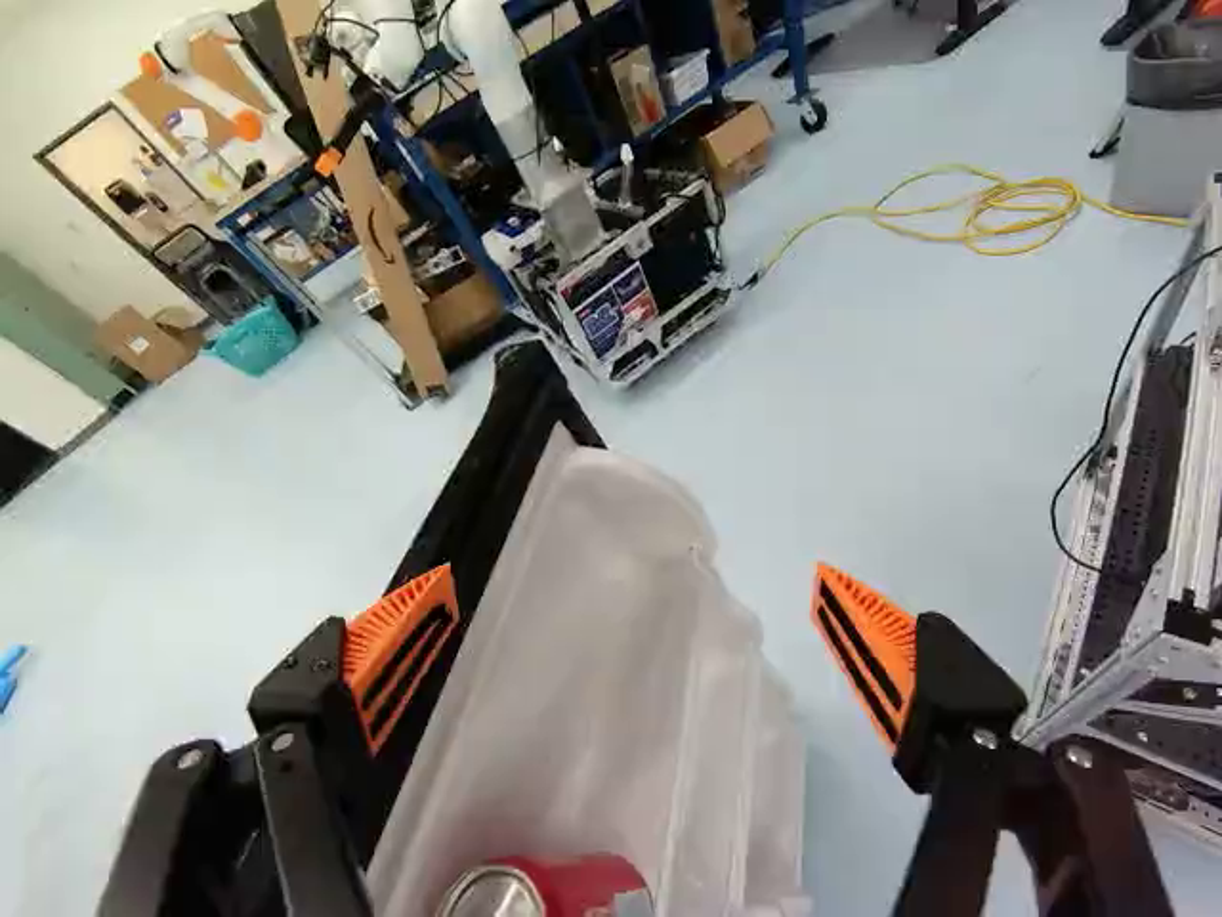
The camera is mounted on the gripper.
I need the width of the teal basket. 0.46 m
